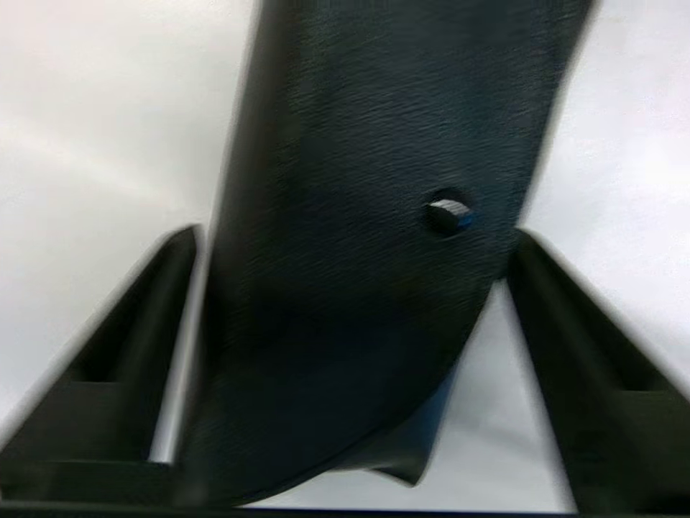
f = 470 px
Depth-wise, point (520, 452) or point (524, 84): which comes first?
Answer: Point (524, 84)
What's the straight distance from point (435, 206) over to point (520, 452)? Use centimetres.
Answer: Roughly 10 cm
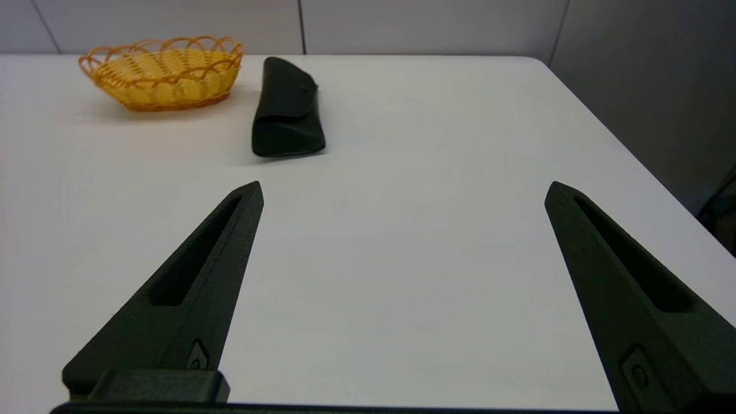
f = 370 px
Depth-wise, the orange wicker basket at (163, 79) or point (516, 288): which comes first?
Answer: Point (516, 288)
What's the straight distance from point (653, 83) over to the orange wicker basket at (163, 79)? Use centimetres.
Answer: Roughly 71 cm
